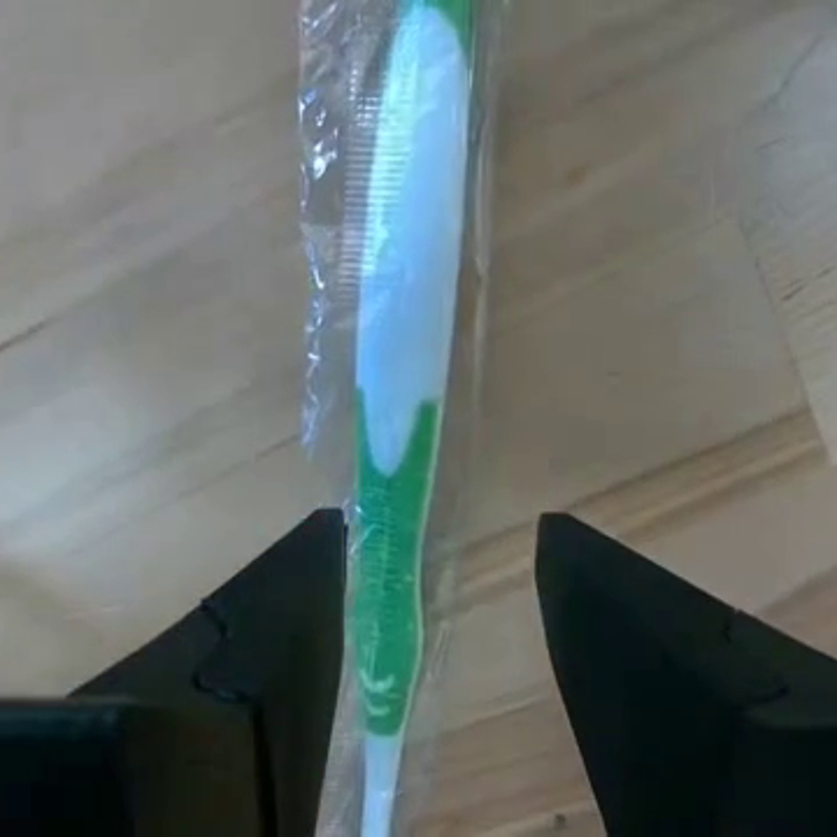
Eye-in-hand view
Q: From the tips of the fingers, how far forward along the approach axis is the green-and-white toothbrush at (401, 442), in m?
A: 0.006m
